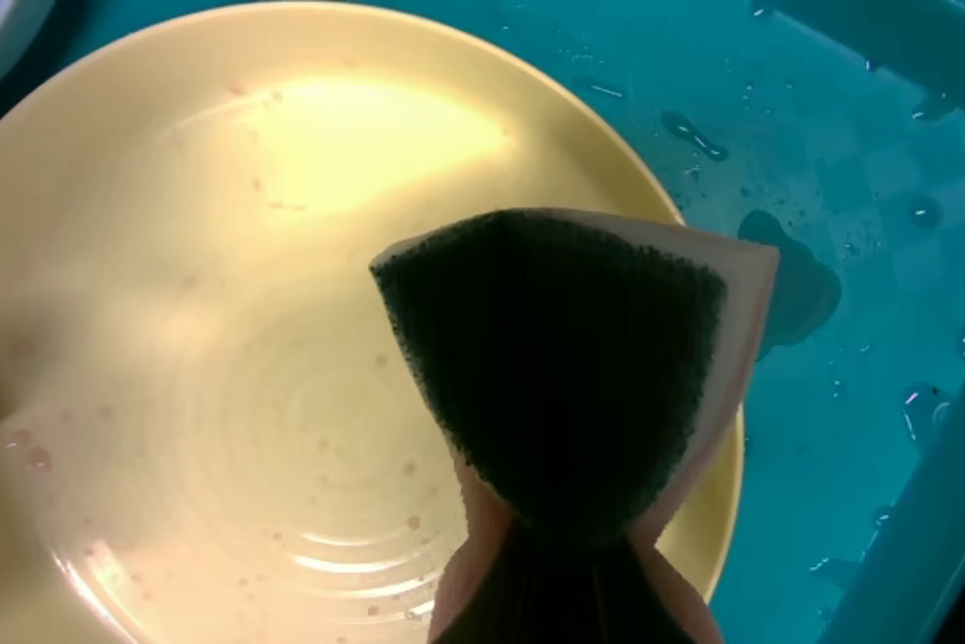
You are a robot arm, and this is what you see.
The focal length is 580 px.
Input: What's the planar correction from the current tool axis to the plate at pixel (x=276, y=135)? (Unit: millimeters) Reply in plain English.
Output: To line the gripper up with the plate at pixel (x=276, y=135) in its own frame, it should move 69 mm left and 54 mm up.
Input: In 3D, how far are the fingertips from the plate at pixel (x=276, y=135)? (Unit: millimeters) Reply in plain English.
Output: The plate at pixel (x=276, y=135) sits 113 mm from the gripper's fingertips.
